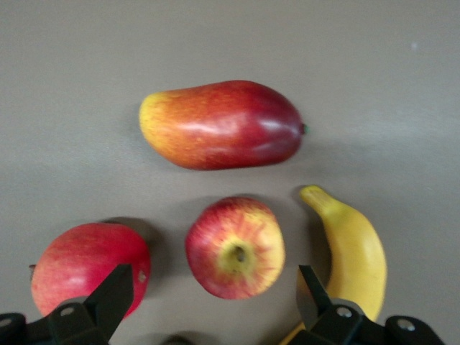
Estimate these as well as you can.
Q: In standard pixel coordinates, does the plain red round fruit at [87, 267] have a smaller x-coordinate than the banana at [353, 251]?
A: yes
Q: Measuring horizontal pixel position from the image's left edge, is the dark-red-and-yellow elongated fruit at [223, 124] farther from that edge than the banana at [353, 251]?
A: no
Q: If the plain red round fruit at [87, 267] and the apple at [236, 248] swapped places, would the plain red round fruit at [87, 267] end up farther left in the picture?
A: no
